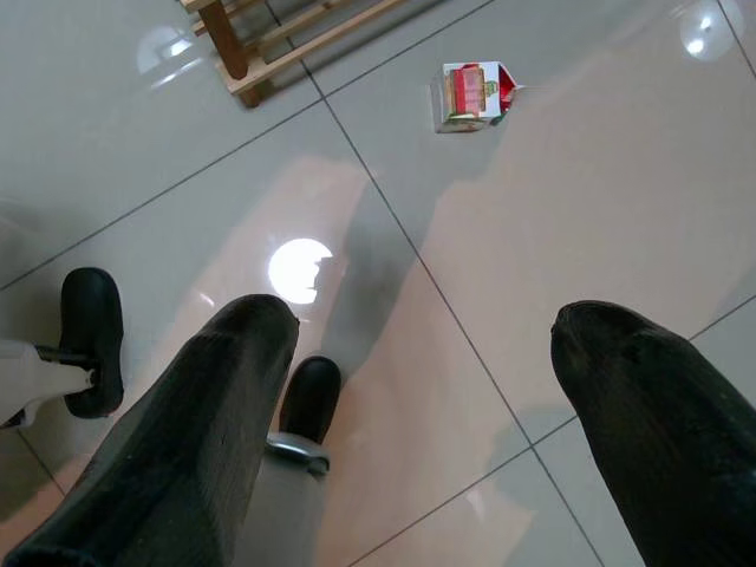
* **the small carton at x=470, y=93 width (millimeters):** 108
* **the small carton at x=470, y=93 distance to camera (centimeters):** 60
